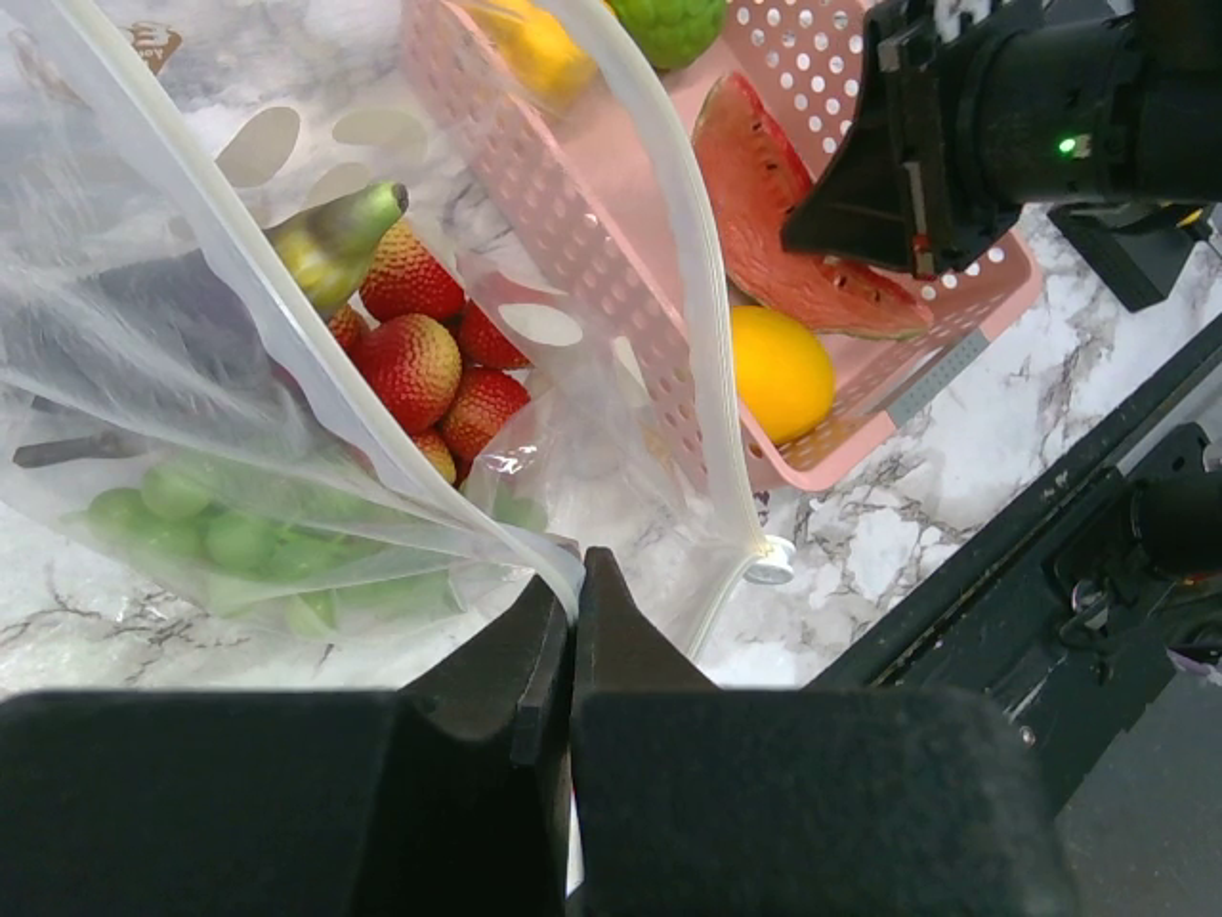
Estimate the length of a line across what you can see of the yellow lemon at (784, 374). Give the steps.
True size: about 5.9 cm
Endpoints: (780, 315), (789, 440)
Size in pixels = sqrt((789 - 780)^2 + (440 - 315)^2) = 125 px
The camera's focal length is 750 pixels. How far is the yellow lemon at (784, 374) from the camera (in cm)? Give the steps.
Distance = focal length * true size / size in pixels = 750 * 5.9 / 125 = 35.4 cm
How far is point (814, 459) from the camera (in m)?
0.32
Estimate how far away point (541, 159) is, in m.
0.31
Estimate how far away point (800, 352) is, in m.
0.35
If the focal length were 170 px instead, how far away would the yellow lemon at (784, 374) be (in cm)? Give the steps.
Distance = focal length * true size / size in pixels = 170 * 5.9 / 125 = 8.0 cm
